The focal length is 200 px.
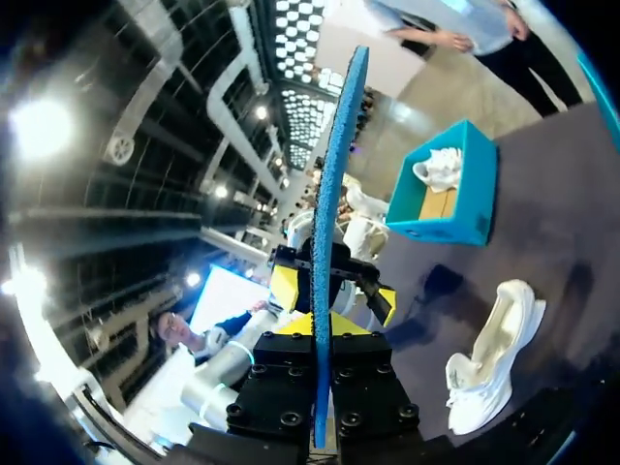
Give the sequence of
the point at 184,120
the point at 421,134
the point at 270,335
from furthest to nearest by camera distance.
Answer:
the point at 184,120 → the point at 421,134 → the point at 270,335

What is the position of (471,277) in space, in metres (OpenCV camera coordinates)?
(0.360, 0.096, 0.396)

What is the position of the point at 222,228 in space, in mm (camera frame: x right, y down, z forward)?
(-3825, -382, 7028)

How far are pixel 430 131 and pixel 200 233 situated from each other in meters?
7.032

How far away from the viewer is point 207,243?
21.099 ft

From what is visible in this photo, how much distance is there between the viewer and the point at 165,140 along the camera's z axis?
11.759 feet

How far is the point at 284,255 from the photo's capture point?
229mm

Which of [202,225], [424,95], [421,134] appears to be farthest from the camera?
[202,225]

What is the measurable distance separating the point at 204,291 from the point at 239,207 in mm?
6329

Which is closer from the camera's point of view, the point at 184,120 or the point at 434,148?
the point at 434,148

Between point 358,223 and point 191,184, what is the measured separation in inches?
228.48

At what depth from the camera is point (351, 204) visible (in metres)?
2.127

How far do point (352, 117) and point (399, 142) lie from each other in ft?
13.713

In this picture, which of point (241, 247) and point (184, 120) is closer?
point (184, 120)

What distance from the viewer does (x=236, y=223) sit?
24.220 ft

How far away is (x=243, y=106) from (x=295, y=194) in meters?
3.787

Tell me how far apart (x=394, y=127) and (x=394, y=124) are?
196 mm

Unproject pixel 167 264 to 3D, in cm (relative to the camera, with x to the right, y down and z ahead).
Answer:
(-492.7, 84.1, 499.6)

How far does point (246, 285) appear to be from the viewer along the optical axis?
1.863 m

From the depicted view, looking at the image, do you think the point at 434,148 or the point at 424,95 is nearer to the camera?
the point at 434,148

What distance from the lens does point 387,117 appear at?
4.946 meters

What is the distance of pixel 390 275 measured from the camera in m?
0.798

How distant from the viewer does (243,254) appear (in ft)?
21.005
